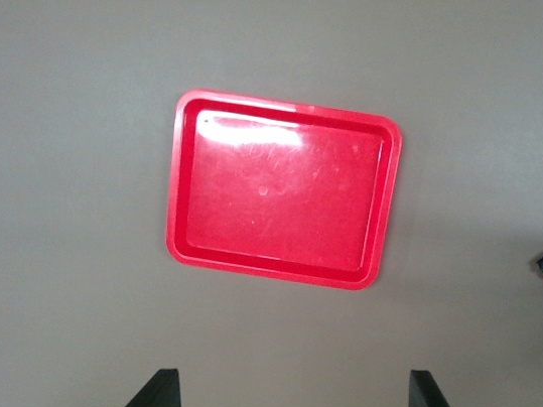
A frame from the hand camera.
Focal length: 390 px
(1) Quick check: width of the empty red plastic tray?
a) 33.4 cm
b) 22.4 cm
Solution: a
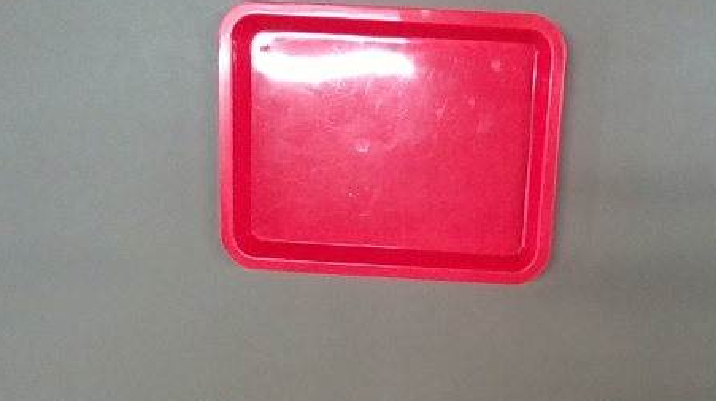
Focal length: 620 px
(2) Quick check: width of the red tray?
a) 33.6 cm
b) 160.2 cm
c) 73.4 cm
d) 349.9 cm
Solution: a
